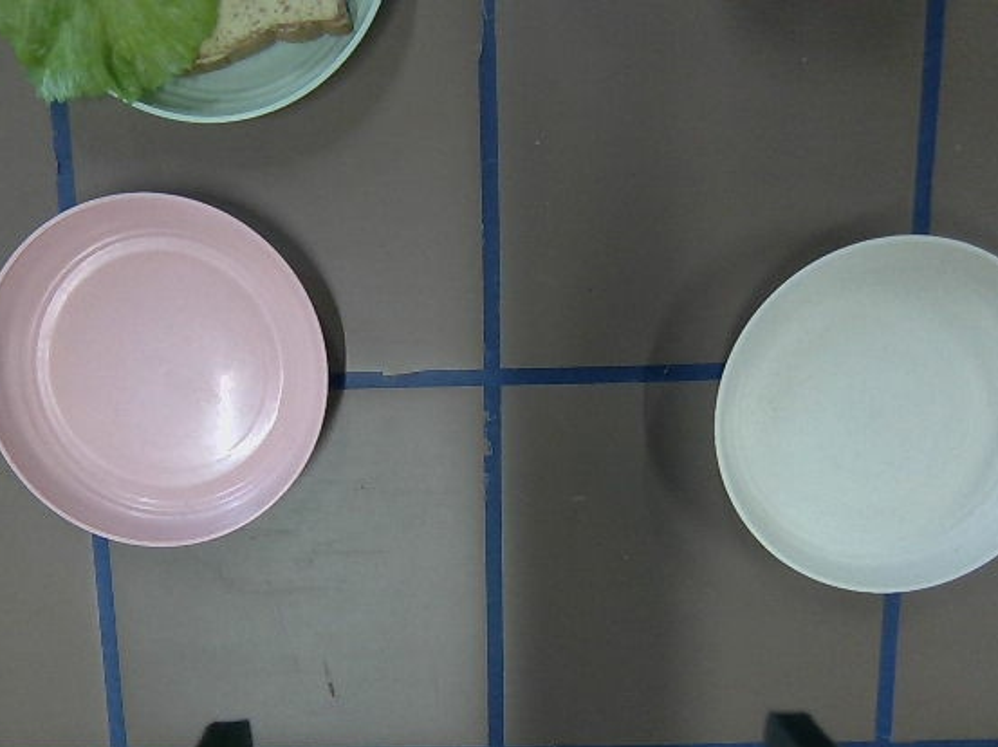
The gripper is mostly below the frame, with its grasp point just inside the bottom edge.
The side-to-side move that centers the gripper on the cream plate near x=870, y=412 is 9.2in to the right.
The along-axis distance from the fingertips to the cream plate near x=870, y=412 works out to 12.8in.
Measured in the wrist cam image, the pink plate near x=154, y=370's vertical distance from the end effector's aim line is 2.3in up.
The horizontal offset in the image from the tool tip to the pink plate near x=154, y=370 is 7.2in to the left.
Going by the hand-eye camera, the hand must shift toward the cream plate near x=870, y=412 up.
